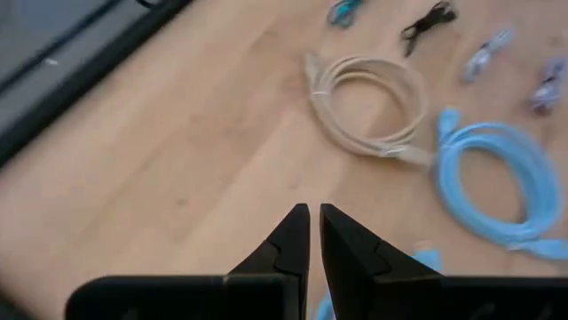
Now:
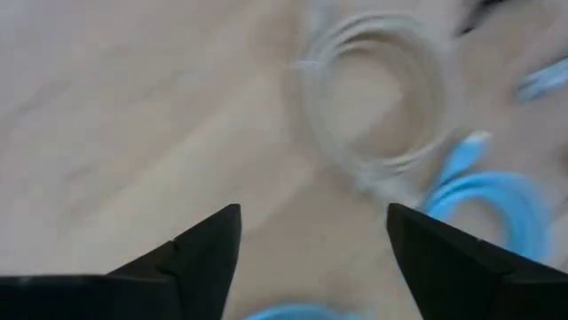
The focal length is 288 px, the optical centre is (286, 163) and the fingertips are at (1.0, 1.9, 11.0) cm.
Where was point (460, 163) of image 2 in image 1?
[447, 126]
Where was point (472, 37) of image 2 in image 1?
[415, 56]
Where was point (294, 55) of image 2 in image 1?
[306, 92]
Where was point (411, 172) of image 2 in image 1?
[417, 140]
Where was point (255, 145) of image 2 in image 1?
[300, 152]
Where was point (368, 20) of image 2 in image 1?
[347, 60]
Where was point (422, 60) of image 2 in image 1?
[390, 74]
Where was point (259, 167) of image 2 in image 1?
[308, 165]
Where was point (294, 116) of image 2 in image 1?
[319, 128]
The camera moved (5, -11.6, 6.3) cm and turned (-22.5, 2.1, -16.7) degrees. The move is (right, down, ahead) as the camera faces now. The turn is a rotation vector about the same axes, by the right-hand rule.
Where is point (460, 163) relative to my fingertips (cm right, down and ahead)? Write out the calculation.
Match in image 1: (447, 126)
Lens distortion: small
With the camera's turn undone = (447, 126) rotated by (22.5, -2.1, 16.7) degrees = (470, 56)
Disparity in y = 56 − 163 = -107 px
Pixels from centre = 56 − 163 = -107 px
Depth = (focal length × move down − pixels from centre × move ahead) ÷ disparity = (288 × (-11.6) − (-107) × 6.3) ÷ (-107) = (-3340.8 − (-674.1)) ÷ (-107) = -2666.7 ÷ (-107) = 24.9 cm
Right of the camera = (x − centre x) × depth ÷ focal length = (460 − 286) × 24.9 ÷ 288 = 15.0 cm
Down from the camera = (y − centre y) × depth ÷ focal length = (163 − 163) × 24.9 ÷ 288 = 0.0 cm
Offset = (right, down, depth) − fingertips = (15.0, 0.0, 24.9) − (1.0, 1.9, 11.0) = (14.0, -1.9, 13.9) cm
Would the fingertips close on that exact spot? no
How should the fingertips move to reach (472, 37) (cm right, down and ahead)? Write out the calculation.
Match in image 1: (415, 56)
Lens distortion: small
With the camera's turn undone = (415, 56) rotated by (22.5, -2.1, 16.7) degrees = (480, -42)
Disparity in y = -42 − 37 = -79 px
Pixels from centre = -42 − 163 = -205 px
Depth = (focal length × move down − pixels from centre × move ahead) ÷ disparity = (288 × (-11.6) − (-205) × 6.3) ÷ (-79) = (-3340.8 − (-1291.5)) ÷ (-79) = -2049.3 ÷ (-79) = 25.9 cm
Right of the camera ≈ 17.0 cm
Down from the camera ≈ -11.4 cm
Offset = (right, down, depth) − fingertips = (17.0, -11.4, 25.9) − (1.0, 1.9, 11.0) = (16.0, -13.3, 14.9) cm
Would the fingertips close on that exact spot? no
